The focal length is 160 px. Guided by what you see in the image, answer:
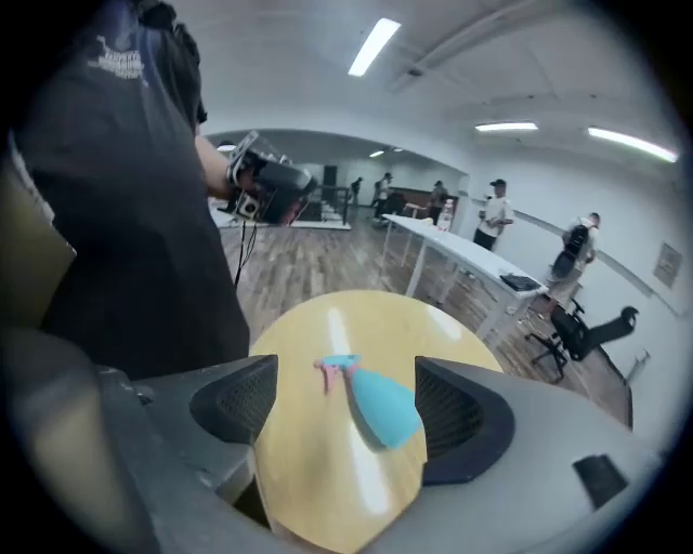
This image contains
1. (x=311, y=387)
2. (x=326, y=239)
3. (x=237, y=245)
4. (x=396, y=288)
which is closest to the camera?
(x=311, y=387)

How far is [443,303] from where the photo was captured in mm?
1851

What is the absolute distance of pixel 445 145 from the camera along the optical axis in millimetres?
3299

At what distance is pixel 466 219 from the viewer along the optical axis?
4411 millimetres

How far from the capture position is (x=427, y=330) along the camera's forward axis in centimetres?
44.0

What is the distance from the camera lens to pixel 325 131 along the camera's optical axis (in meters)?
2.80

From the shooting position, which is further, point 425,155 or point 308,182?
point 425,155

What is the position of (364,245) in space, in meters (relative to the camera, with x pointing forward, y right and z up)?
(3.220, 0.369, 0.611)

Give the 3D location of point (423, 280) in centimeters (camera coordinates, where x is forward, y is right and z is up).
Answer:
(228.2, 115.4, -7.8)

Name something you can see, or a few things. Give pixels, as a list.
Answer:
- teal spray bottle [384,406]

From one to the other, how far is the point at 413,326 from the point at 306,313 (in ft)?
1.02

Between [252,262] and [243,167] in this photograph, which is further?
[252,262]

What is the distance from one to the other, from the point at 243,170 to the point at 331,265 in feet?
7.00

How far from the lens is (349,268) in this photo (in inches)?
90.75

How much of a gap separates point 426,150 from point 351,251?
3.48 meters

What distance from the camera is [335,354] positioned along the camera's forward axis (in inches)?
13.97

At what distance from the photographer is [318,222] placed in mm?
4047

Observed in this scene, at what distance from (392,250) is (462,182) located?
12.888 feet
